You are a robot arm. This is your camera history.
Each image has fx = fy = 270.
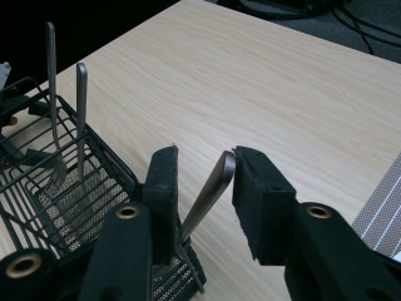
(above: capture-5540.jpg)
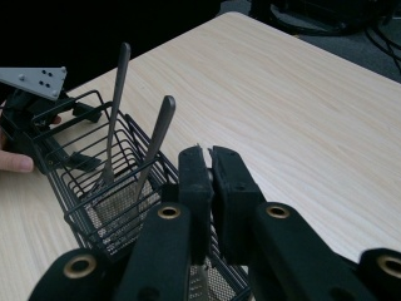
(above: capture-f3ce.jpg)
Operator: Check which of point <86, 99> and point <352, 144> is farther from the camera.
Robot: Point <86, 99>.
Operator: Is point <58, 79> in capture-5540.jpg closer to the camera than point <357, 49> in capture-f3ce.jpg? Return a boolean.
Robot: True
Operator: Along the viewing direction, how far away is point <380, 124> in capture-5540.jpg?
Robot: 34.4 cm.
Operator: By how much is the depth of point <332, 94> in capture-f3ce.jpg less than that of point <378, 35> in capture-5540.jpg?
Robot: 101.1 cm.
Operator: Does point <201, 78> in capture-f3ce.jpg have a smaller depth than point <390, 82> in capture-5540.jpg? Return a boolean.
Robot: False
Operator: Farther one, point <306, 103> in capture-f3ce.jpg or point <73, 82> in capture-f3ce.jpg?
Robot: Point <73, 82> in capture-f3ce.jpg.
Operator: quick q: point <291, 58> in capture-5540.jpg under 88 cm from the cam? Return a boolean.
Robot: True
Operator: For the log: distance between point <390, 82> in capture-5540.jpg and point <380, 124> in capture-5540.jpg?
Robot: 8.4 cm.
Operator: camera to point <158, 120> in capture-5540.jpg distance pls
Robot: 38.5 cm.
